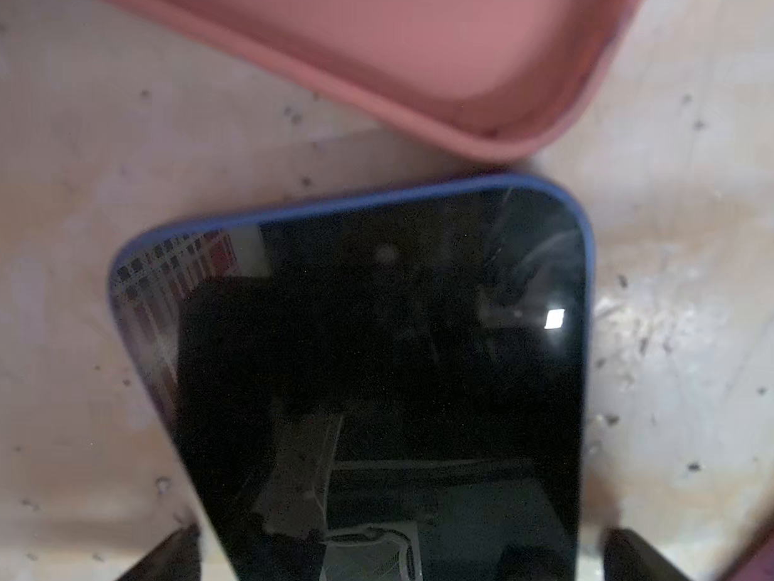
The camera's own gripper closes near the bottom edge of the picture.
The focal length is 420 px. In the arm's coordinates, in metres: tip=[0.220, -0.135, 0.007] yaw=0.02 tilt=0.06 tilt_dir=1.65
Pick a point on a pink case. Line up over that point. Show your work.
Pink case: pixel (457, 37)
Where the gripper would land: (399, 559)
Gap right in the picture: about 0.009 m
Gap up in the picture: about 0.093 m
Picture right, in the arm's axes = (cos(yaw), sin(yaw)) = (cos(0.02), sin(0.02)) = (1.000, 0.020)
Picture up, in the arm's axes = (-sin(yaw), cos(yaw)) = (-0.020, 1.000)
Move = gap right * picture right + gap up * picture up = 0.009 * (1.000, 0.020) + 0.093 * (-0.020, 1.000) = (0.007, 0.093) m
New position = tip + move = (0.220, -0.135) + (0.007, 0.093) = (0.227, -0.042) m
Length of the move = sqrt(0.007^2 + 0.093^2) = 0.093 m
Lined up to begin with (within 0.02 m)? 0.093 >= 0.02, so no
